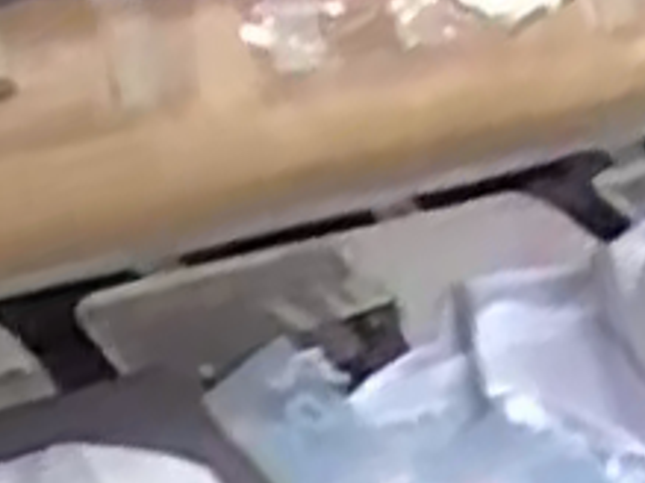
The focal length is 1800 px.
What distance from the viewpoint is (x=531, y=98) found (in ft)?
1.413

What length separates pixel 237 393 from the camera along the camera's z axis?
3.677ft

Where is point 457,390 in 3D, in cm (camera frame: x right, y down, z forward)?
(8.5, 9.5, 115.6)

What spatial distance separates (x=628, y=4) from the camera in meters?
0.442

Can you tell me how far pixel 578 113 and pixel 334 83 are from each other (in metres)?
0.074

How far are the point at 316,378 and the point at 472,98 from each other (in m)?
0.726

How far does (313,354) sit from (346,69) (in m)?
0.745

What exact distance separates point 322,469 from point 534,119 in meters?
0.651

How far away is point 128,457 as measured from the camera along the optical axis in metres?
0.850

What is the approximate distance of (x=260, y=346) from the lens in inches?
44.77

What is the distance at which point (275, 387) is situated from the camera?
112.5 cm

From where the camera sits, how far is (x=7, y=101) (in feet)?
1.153

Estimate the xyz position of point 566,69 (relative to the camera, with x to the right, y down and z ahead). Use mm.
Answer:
(57, -41, 434)

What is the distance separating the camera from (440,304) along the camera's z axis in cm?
124.2

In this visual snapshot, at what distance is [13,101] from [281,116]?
0.065m

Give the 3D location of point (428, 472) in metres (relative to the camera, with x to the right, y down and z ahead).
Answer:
(0.063, 0.138, 1.083)

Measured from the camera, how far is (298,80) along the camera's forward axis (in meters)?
0.394
